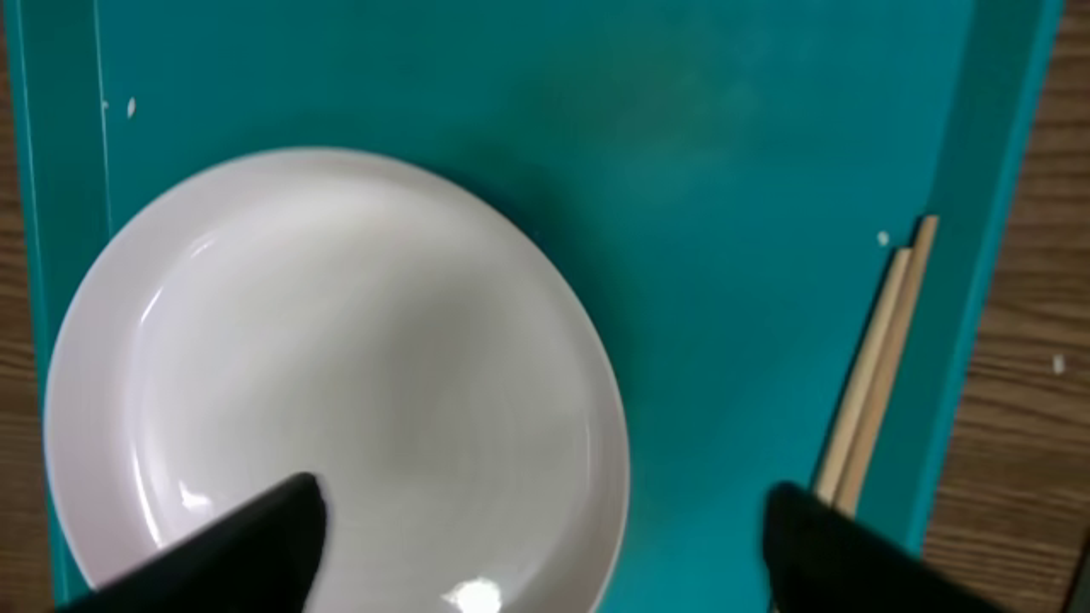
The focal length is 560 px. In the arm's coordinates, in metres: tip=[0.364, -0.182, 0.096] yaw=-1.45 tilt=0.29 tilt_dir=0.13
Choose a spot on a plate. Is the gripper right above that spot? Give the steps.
Plate: pixel (327, 326)
Going straight down, the gripper lands at: (544, 360)
Error right in the image ≈ -0.073 m
Error up in the image ≈ 0.012 m
Image right, in the arm's axes = (cos(yaw), sin(yaw)) = (cos(-1.45), sin(-1.45)) = (0.121, -0.993)
Image up, in the arm's axes = (-sin(yaw), cos(yaw)) = (0.993, 0.121)
Move = error right × image right + error up × image up = -0.073 × (0.121, -0.993) + 0.012 × (0.993, 0.121) = (0.003, 0.074) m
Goal = tip + move = (0.364, -0.182) + (0.003, 0.074) = (0.367, -0.108) m
Distance to move = √(0.003² + 0.074²) = 0.074 m
Lined up (within 0.02 m)? 0.074 ≥ 0.02, so no
